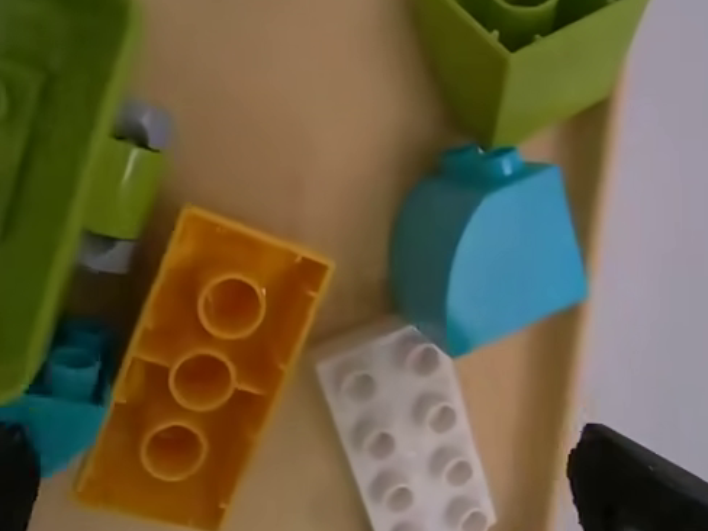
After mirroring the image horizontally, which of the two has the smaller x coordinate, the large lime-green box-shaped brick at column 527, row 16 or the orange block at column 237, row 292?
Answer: The large lime-green box-shaped brick
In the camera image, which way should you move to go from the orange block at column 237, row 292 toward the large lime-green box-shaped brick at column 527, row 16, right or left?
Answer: Right
